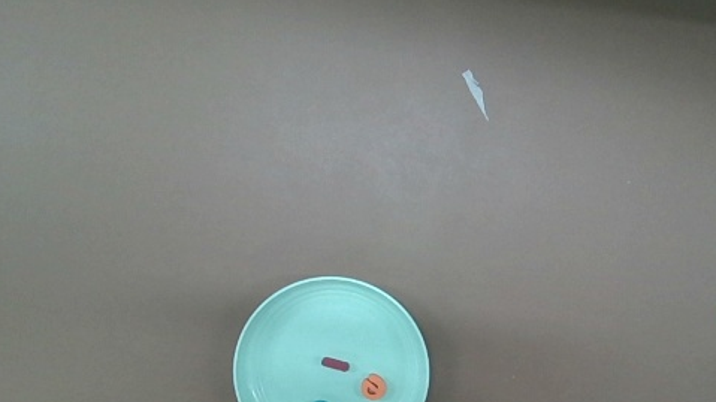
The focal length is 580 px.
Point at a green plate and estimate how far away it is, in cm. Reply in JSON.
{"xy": [338, 317], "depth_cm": 59.9}
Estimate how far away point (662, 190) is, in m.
0.599
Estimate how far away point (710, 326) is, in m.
0.610
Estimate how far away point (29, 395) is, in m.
0.605
